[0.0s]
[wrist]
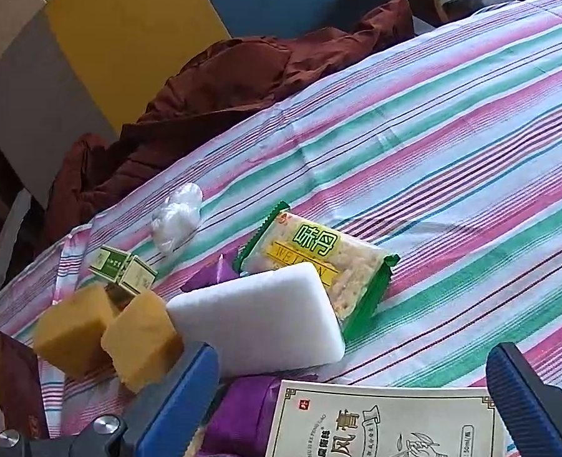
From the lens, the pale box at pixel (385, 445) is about 12 centimeters away.
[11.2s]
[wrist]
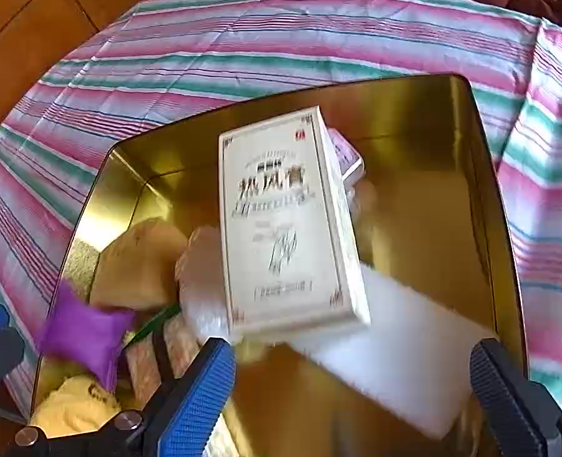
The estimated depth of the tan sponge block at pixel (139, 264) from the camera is 24 centimeters.
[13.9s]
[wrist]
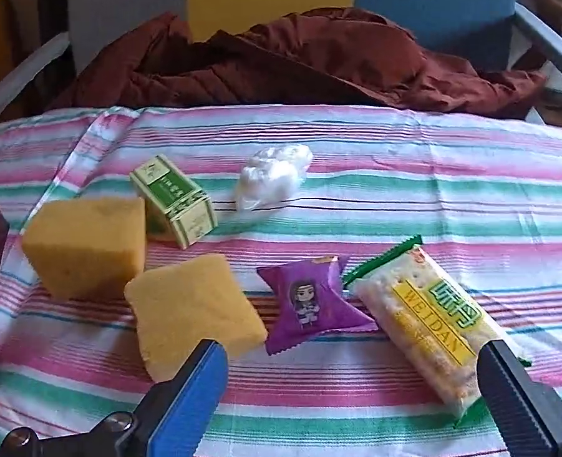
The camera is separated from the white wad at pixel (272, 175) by 25 centimeters.
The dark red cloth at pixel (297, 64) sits 42 centimeters from the camera.
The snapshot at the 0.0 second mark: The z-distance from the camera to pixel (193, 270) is 32 centimeters.
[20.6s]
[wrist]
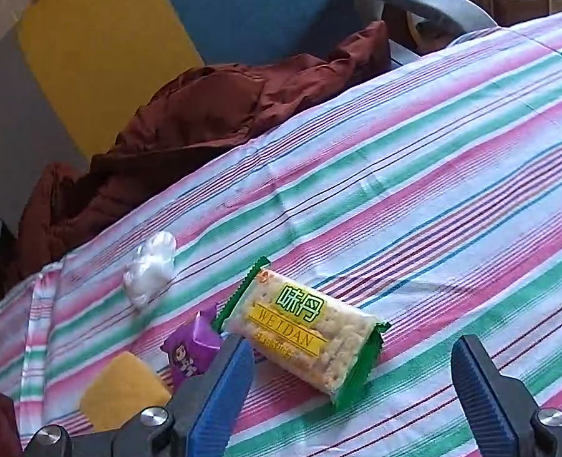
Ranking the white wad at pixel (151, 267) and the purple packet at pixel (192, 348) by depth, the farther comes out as the white wad.
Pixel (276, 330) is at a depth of 23 centimeters.
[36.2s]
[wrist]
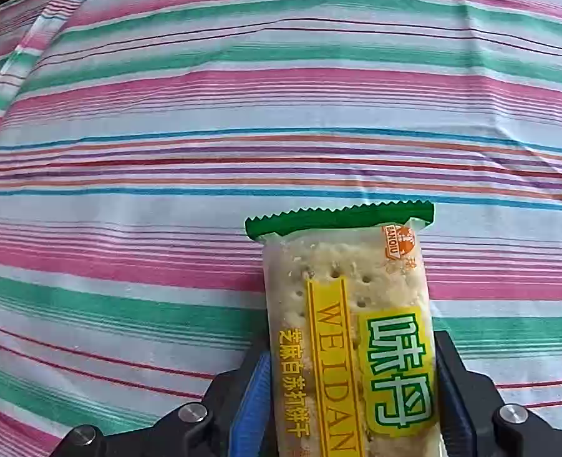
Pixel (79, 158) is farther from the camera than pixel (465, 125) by 3 centimeters.
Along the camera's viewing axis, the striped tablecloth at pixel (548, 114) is 14 centimeters out.
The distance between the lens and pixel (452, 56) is 17 centimeters.
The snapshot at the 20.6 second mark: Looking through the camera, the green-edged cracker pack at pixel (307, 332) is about 21 centimeters away.
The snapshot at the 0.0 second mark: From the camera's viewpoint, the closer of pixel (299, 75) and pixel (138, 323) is pixel (138, 323).
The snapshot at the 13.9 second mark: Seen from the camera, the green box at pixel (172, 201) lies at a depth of 25 centimeters.
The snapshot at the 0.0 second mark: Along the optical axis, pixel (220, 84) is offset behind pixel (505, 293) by 32 centimeters.
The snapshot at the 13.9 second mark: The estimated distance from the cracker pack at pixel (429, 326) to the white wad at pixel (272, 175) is 14 centimeters.
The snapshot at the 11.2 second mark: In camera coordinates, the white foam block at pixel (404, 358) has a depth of 16 centimeters.
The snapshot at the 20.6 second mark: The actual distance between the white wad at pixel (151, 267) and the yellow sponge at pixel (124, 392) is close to 11 centimeters.
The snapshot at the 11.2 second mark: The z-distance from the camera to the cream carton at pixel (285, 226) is 15 centimeters.
